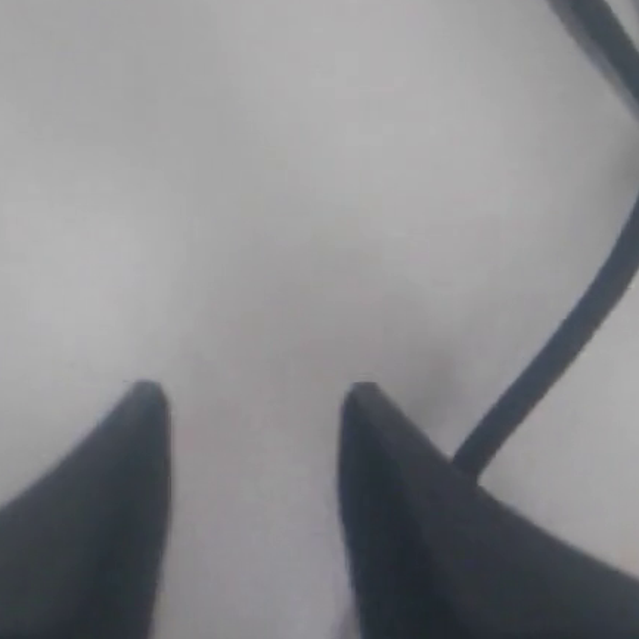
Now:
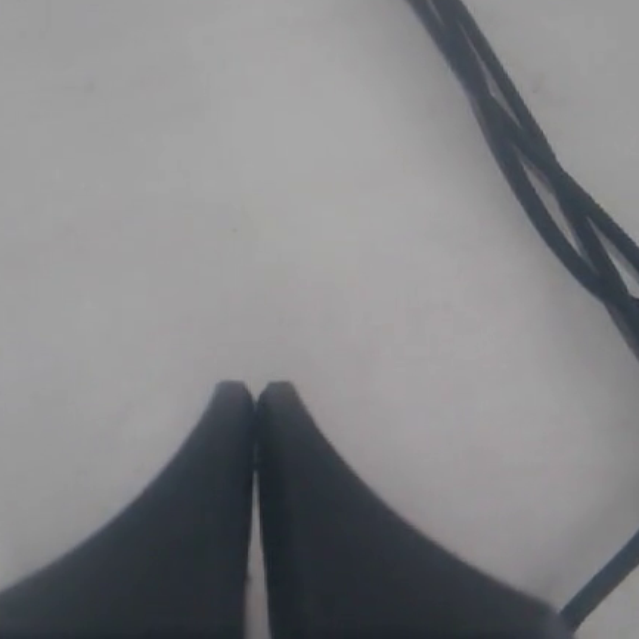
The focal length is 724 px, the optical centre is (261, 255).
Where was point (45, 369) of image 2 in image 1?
out of view
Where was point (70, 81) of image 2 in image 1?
out of view
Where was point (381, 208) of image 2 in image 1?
out of view
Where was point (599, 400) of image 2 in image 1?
[506, 135]
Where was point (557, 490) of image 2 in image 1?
[446, 278]
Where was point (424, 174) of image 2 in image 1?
out of view
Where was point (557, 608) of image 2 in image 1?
[451, 439]
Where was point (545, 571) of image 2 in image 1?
[433, 392]
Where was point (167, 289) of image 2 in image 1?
out of view
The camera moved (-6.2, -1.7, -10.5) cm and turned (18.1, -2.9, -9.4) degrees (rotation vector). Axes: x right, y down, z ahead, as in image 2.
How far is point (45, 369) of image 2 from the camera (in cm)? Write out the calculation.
In image 1: out of view, so can't triangulate
Estimated depth ≈ 29.8 cm
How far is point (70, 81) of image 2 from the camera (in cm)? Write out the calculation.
In image 1: out of view, so can't triangulate
Estimated depth ≈ 36.0 cm
